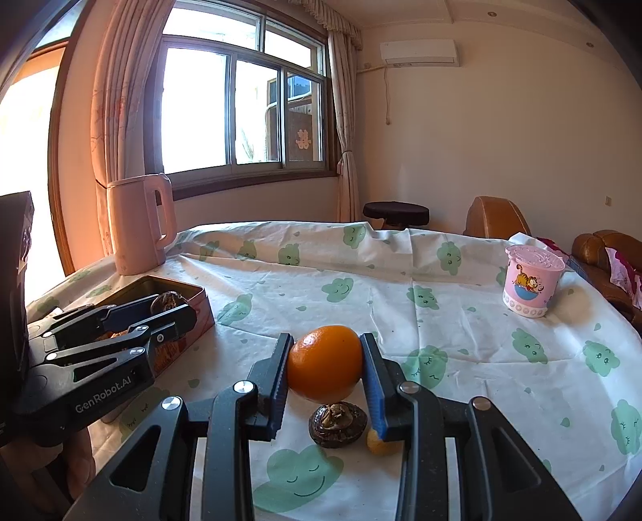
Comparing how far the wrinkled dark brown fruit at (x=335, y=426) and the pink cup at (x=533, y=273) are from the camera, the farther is the pink cup.
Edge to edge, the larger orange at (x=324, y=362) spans 31 millimetres.
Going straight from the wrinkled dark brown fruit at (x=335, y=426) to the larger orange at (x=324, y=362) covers 80 millimetres.
